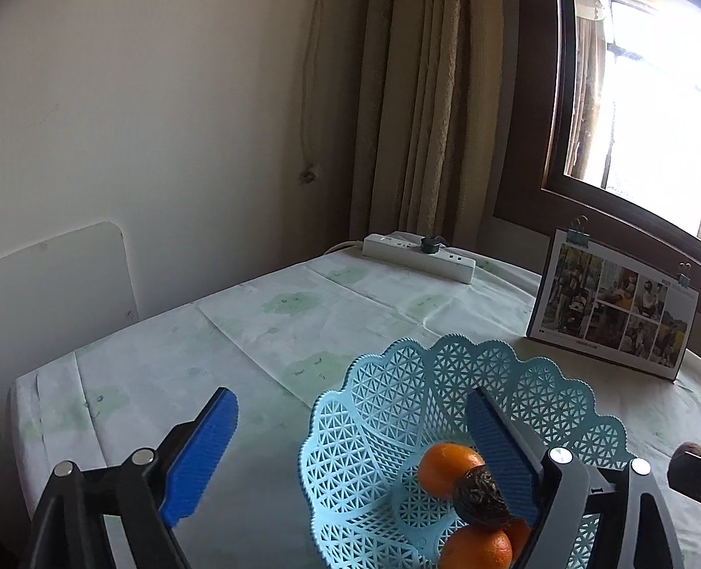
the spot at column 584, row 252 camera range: 31.6 cm
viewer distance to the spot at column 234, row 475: 16.2 cm
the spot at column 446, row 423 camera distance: 21.4 cm
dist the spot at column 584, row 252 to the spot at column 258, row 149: 65.2 cm
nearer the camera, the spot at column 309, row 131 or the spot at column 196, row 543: the spot at column 196, row 543
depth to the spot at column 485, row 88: 60.8 cm
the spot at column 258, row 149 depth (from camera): 64.5 cm
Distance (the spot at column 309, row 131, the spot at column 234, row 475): 75.7 cm
